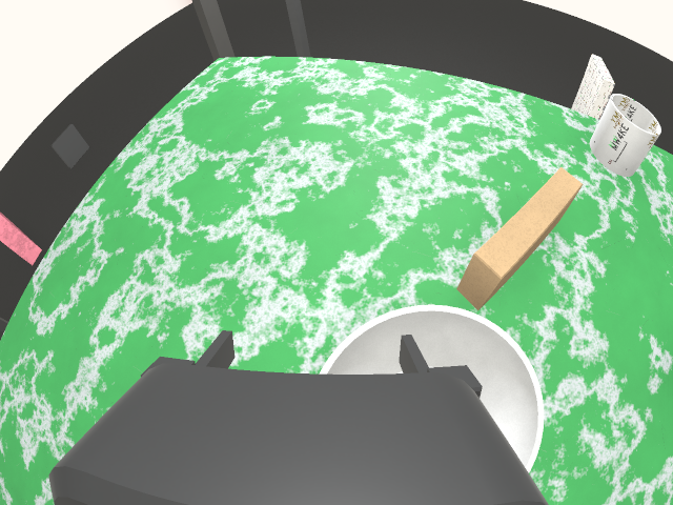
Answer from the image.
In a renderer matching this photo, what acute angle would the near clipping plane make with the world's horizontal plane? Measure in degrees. 31°
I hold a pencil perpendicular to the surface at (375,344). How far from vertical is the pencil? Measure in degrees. 49°
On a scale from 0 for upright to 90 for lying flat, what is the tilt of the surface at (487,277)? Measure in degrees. 0°
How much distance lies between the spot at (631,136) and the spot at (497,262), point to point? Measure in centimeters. 22.6cm
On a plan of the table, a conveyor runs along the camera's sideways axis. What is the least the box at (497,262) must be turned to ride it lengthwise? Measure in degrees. 37°
